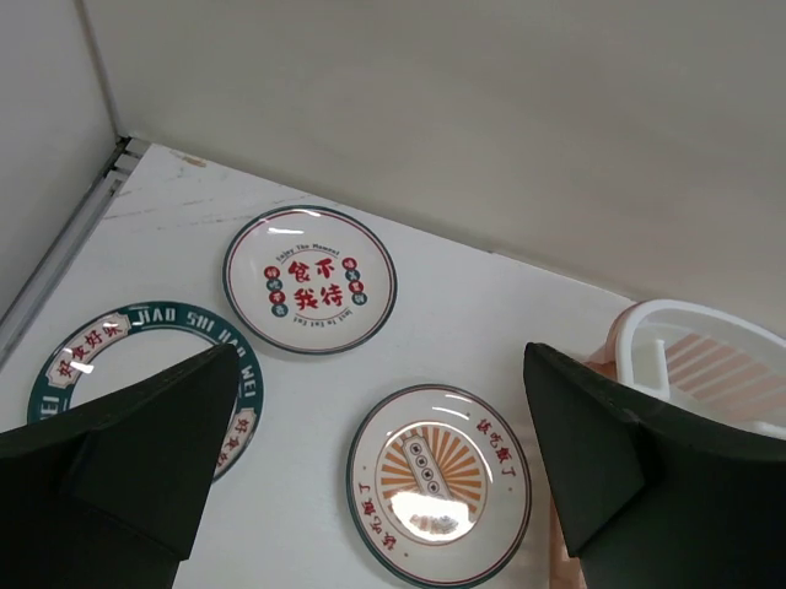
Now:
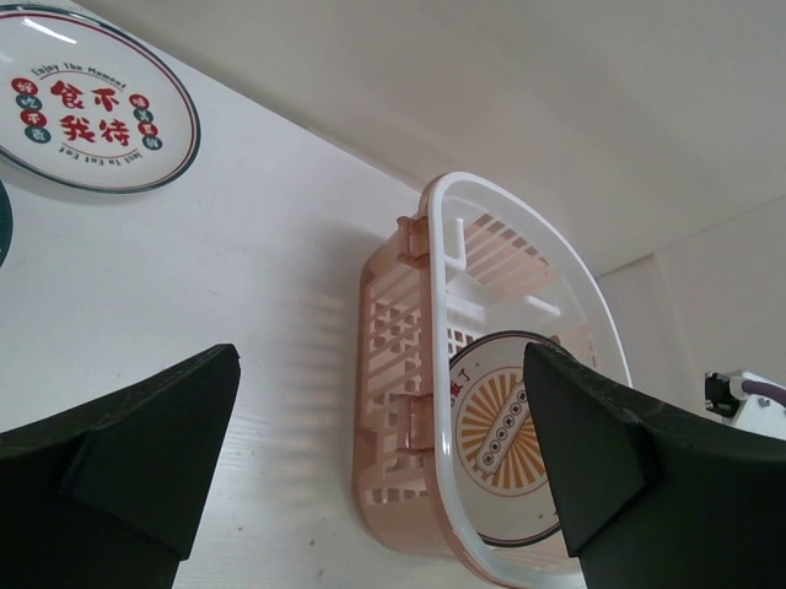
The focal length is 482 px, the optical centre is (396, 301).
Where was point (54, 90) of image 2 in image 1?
[290, 270]
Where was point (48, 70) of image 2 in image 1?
[286, 254]
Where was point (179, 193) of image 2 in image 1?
[382, 340]
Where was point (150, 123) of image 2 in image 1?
[357, 281]
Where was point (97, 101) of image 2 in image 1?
[319, 271]
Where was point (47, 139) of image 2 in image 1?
[285, 312]
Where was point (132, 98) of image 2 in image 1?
[343, 262]
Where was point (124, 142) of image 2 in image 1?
[338, 303]
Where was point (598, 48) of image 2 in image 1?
out of view
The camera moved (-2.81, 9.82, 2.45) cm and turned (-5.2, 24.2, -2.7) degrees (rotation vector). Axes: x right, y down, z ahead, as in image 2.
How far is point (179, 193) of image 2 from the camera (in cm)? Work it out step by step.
In image 1: (382, 340)
Lens distortion: small
Corrected for the turn = (382, 340) rotated by (5.2, -24.2, 2.7) degrees = (162, 291)
Disparity in y = 291 - 193 = 98 px
Pixels from centre = 291 - 301 = -10 px
Depth = (focal length * move down - pixels from centre * move ahead) / disparity = (482 * 9.82 - (-10) * 2.45) / 98 = (4733.24 - (-24.5)) / 98 = 4757.74 / 98 = 48.5 cm
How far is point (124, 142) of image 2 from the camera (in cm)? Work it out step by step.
In image 1: (338, 303)
Lens distortion: small
Corrected for the turn = (338, 303) rotated by (5.2, -24.2, 2.7) degrees = (106, 247)
Disparity in y = 247 - 142 = 105 px
Pixels from centre = 247 - 301 = -54 px
Depth = (focal length * move down - pixels from centre * move ahead) / disparity = (482 * 9.82 - (-54) * 2.45) / 105 = (4733.24 - (-132.3)) / 105 = 4865.54 / 105 = 46.3 cm
